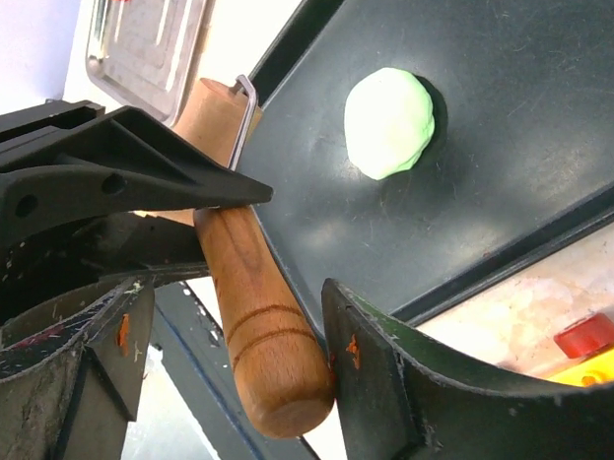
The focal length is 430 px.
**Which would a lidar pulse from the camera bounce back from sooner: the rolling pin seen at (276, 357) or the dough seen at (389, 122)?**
The rolling pin

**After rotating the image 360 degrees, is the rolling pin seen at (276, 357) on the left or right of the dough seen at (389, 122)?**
Left

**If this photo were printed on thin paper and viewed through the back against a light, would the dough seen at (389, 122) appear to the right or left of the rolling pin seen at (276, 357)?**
Left

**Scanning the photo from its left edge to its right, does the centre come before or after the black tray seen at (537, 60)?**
Before

